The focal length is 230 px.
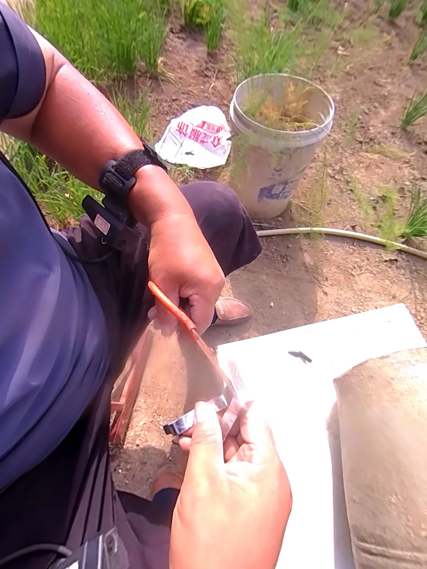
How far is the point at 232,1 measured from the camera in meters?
1.783

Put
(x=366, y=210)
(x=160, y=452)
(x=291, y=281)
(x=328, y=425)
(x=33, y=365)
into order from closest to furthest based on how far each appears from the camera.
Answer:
(x=33, y=365), (x=328, y=425), (x=160, y=452), (x=291, y=281), (x=366, y=210)

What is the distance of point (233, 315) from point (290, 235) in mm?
427

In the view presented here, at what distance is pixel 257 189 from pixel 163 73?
1121 mm

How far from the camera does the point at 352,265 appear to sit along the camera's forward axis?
864 millimetres

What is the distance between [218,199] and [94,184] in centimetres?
17.7

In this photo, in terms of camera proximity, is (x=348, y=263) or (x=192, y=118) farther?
(x=192, y=118)

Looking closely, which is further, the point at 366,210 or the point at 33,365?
the point at 366,210

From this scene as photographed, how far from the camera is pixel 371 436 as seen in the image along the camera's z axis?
0.222 meters

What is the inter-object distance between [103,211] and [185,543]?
29.6 centimetres

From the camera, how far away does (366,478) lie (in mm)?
213

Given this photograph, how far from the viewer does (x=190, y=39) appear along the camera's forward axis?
1546 mm

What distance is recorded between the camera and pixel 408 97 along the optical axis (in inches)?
48.36

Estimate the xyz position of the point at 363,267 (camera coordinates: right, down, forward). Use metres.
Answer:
(0.579, -0.062, 0.859)

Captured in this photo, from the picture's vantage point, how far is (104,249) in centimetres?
35.4

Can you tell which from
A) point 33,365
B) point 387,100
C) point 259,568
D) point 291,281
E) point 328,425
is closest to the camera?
point 259,568

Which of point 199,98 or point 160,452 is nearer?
point 160,452

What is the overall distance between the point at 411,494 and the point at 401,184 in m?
1.244

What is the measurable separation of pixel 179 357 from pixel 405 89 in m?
1.892

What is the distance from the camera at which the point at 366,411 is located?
238 mm

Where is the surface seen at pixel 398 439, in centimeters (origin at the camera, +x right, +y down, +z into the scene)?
(17.4, 14.6, 20.3)

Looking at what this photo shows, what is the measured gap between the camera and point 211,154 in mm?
1067

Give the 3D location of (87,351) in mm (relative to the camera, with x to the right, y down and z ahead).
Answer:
(-149, 80, 267)
